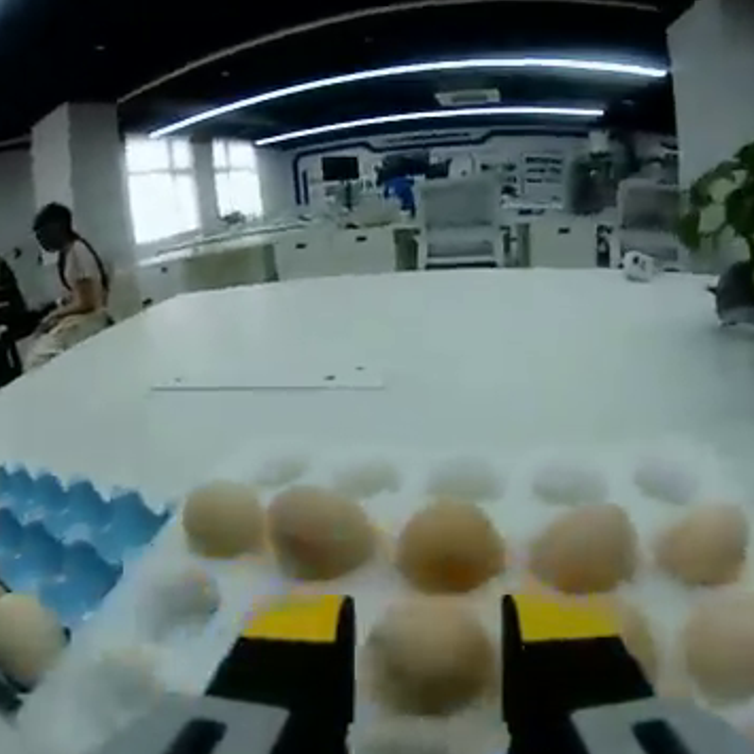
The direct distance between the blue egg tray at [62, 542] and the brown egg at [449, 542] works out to 0.21 m.
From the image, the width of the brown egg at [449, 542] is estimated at 0.04 m.
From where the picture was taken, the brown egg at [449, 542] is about 0.16 m away.
